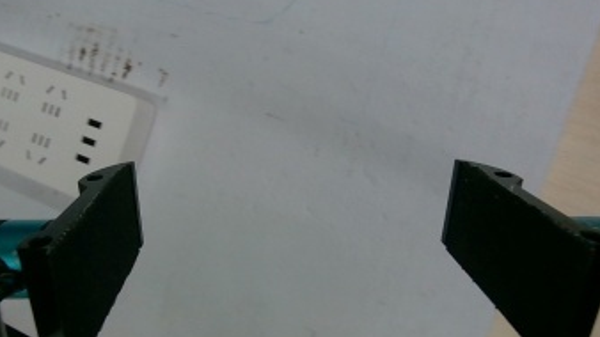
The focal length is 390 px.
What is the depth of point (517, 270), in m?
0.078
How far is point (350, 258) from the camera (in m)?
0.268
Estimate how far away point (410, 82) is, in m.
0.266
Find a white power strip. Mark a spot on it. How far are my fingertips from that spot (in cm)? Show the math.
Where the fingertips would meet: pixel (282, 183), depth: about 11.2 cm
White power strip: pixel (48, 123), depth: about 29.6 cm
Forward = object depth - fingertip depth = 29.6 - 11.2 = 18.4 cm
Right of the fingertips: about -16.5 cm
Down from the fingertips: about -3.5 cm
Total distance = sqrt(forward^2 + right^2 + down^2) = sqrt(18.4^2 + (-16.5)^2 + (-3.5)^2) = 25.0 cm
